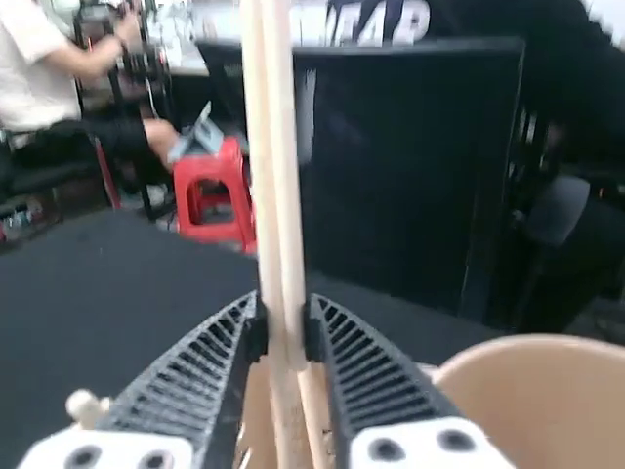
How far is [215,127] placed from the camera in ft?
5.657

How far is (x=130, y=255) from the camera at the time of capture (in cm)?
51.9

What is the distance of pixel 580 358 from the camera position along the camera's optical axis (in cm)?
14.2

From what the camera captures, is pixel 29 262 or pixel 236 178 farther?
pixel 236 178

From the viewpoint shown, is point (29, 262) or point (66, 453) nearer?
point (66, 453)

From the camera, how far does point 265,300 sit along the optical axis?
0.128 meters

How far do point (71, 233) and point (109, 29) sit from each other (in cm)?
162.0

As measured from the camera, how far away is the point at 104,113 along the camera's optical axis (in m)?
1.848

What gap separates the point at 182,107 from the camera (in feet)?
6.799

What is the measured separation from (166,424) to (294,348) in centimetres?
5.4

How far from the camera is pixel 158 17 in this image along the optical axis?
6.957 ft

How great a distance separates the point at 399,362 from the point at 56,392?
36.4 cm

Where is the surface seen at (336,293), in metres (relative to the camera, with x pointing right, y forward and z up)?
(0.014, 0.434, -0.058)

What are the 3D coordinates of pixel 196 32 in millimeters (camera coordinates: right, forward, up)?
(-617, 2169, 991)

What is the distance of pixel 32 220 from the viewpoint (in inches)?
75.41

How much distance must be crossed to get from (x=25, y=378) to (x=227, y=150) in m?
1.353

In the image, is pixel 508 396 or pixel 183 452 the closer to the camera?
pixel 183 452

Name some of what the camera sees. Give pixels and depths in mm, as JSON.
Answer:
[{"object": "paper cup", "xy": [518, 391], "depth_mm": 153}]
